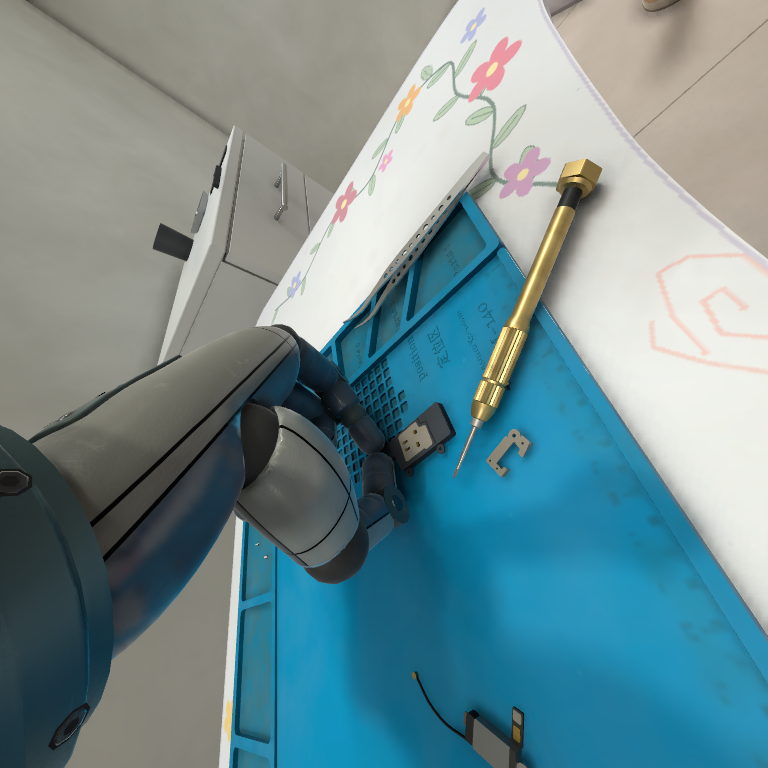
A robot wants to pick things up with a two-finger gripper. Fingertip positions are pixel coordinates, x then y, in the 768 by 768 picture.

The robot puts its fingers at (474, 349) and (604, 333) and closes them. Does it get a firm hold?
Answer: No

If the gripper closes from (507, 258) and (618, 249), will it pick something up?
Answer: Yes

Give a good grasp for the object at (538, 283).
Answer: [[502, 314], [574, 348]]

